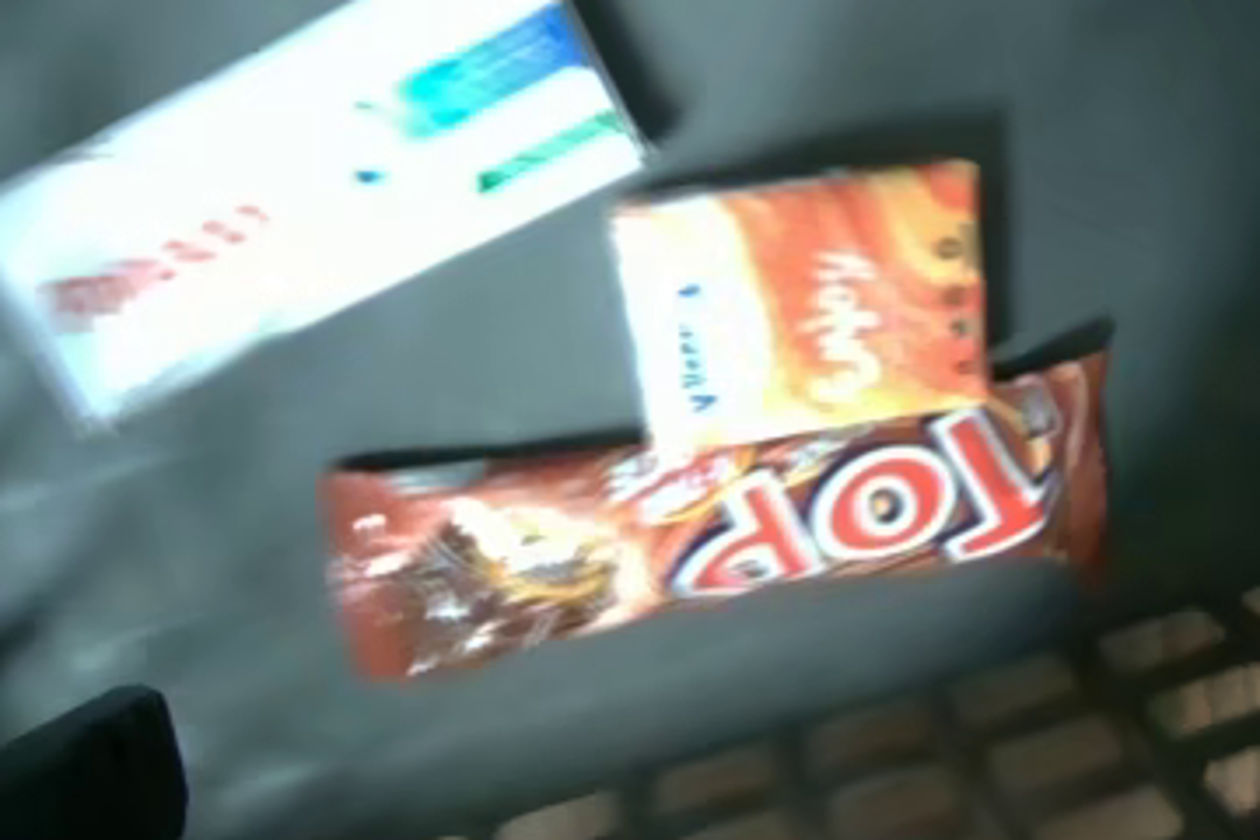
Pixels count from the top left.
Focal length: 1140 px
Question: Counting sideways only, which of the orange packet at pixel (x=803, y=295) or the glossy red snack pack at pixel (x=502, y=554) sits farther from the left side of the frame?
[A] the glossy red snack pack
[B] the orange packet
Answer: [B] the orange packet

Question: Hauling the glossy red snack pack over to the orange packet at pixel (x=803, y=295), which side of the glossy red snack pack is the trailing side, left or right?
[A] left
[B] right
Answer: [A] left

